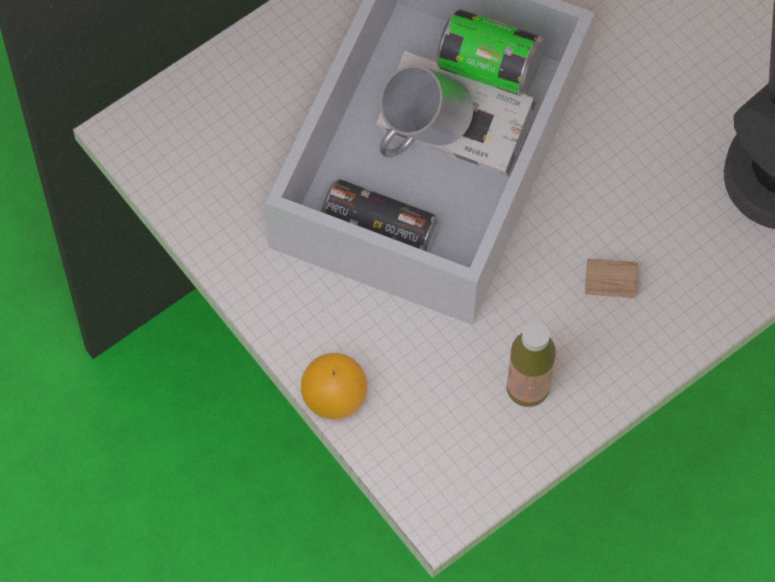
the surface at (482, 356) distance from viewpoint:
2.93 m
straight-line distance the bottle at (530, 365) to the can at (382, 214):
0.28 m
dist the surface at (375, 247) to the block at (611, 278):
0.29 m
estimated 3D distance, the surface at (299, 149) to the surface at (586, 291):
0.38 m
the block at (611, 278) z-depth:
2.94 m
